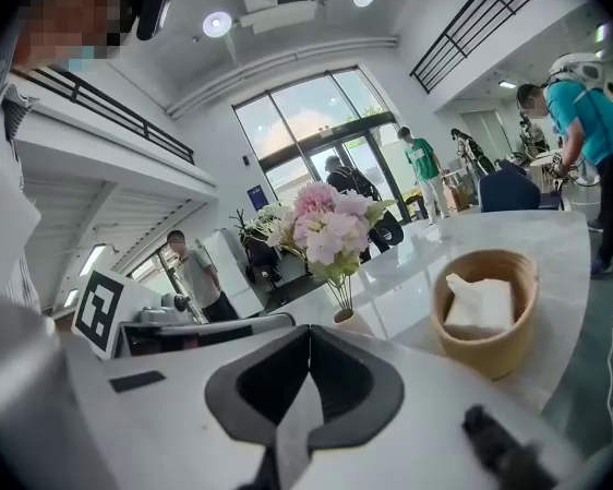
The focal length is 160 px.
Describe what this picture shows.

A gripper is held over a white table with pink flowers in a vase and a round container of tissues, while several people stand around a bright room with tall windows.

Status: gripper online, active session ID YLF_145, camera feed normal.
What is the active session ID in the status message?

The active session ID is YLF_145.

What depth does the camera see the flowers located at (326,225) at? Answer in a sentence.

The flowers located at (326,225) have a depth from the camera of 0.16 metres.

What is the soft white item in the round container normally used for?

Wiping or cleaning up

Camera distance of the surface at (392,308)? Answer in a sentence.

The camera sees the surface at (392,308) at a depth of 0.37 metres.

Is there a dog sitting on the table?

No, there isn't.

